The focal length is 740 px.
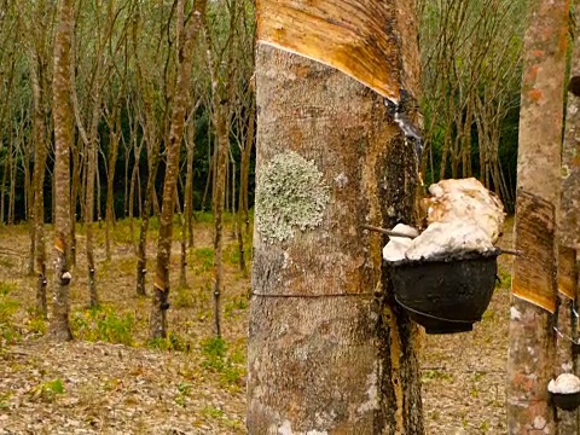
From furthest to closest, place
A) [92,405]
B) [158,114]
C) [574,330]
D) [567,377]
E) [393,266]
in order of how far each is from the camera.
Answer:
[158,114] > [92,405] > [574,330] > [567,377] > [393,266]

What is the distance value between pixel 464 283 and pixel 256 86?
0.58 meters

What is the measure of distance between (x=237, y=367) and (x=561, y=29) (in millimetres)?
6378

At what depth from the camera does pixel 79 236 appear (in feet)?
86.2

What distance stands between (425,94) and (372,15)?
21787 millimetres

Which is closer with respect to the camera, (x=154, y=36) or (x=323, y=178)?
(x=323, y=178)

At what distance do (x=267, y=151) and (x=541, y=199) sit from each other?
2.24m

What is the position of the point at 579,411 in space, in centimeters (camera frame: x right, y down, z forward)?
(214, 144, 551)

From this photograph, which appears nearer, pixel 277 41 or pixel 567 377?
pixel 277 41

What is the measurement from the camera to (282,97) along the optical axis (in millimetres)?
1433

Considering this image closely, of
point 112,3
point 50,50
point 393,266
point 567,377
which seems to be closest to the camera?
point 393,266

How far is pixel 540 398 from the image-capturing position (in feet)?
11.6

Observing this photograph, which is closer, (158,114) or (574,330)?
(574,330)

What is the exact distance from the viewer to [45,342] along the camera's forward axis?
8754 mm

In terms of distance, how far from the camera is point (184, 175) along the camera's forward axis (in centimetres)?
3625

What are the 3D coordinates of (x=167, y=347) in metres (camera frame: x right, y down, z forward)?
(-1.65, 1.74, 9.84)

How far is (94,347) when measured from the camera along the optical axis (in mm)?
8847

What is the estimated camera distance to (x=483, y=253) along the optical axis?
145 centimetres

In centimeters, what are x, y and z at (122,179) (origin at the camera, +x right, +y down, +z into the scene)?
(-839, -191, 3673)

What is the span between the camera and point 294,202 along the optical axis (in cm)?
143

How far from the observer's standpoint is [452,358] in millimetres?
11146

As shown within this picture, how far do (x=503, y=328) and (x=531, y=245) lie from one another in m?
10.8

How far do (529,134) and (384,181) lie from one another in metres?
2.42
